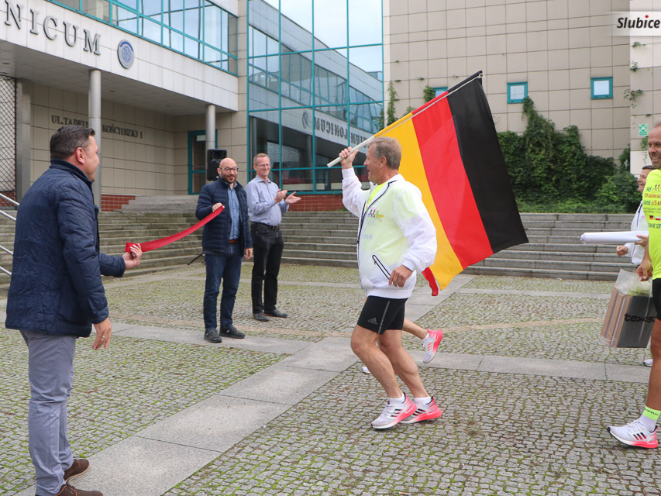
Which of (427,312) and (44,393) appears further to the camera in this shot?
(427,312)

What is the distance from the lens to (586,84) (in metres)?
21.7

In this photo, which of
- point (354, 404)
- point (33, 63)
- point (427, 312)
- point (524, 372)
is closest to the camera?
point (354, 404)

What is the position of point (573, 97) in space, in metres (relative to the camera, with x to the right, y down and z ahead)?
(8.76, -5.44, 21.90)

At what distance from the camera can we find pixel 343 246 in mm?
16545

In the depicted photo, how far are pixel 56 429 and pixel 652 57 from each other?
20559 millimetres

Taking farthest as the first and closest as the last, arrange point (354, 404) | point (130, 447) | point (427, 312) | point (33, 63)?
point (33, 63) → point (427, 312) → point (354, 404) → point (130, 447)

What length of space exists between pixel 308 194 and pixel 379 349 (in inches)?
814

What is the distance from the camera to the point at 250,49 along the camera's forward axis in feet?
81.8

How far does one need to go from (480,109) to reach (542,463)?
2969 mm

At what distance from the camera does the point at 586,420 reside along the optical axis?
3957 mm

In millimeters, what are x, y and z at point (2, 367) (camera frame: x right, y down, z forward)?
(-2845, 1039, 5282)

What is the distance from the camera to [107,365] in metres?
5.39

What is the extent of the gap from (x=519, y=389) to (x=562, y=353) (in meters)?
1.42

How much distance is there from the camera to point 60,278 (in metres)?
2.77

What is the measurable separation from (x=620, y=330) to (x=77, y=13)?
58.2ft

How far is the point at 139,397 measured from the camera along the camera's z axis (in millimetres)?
4467

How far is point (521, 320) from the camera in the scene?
25.5 feet

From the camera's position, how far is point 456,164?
5.18m

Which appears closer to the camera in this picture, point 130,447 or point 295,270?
point 130,447

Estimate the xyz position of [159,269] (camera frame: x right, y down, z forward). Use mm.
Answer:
(-4001, 498, 14206)

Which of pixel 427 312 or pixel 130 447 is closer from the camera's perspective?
pixel 130 447

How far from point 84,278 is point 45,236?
262mm
